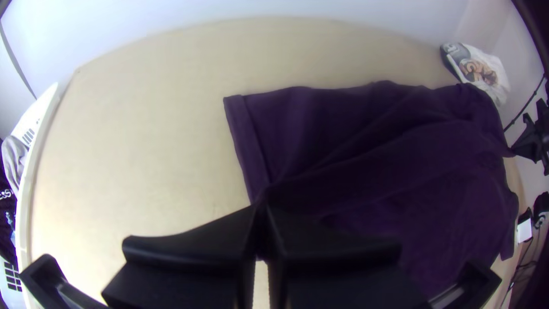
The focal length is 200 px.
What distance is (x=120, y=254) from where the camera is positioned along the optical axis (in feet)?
0.40

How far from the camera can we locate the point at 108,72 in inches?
9.24

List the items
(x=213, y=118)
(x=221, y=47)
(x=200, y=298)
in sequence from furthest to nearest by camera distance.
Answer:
(x=221, y=47) → (x=213, y=118) → (x=200, y=298)

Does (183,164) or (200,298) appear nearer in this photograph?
(200,298)

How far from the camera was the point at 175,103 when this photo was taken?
7.75 inches

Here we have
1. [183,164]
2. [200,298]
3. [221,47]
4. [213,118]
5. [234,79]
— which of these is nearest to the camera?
[200,298]

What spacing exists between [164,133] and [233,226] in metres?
0.15

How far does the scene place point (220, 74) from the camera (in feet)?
0.72

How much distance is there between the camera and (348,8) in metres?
0.41

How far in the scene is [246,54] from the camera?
0.24m

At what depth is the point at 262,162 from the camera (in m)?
0.15

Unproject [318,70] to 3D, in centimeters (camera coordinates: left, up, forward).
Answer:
(-7.6, 11.6, 23.4)

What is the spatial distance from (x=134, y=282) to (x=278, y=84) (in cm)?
22.0

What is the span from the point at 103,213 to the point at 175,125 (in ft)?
0.38

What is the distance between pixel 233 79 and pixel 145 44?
0.22 m

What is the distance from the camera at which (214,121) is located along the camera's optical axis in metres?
0.19

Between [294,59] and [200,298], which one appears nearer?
[200,298]

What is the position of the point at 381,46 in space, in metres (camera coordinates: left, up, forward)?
(-0.250, 0.232, 0.304)

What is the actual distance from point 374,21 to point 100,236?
0.81 metres

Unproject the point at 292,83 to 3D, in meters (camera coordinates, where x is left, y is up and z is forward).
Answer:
(-0.037, 0.087, 0.217)

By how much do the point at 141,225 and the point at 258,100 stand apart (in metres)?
0.15

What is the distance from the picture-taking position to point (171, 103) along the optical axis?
197 mm

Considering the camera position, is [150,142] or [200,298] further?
[150,142]
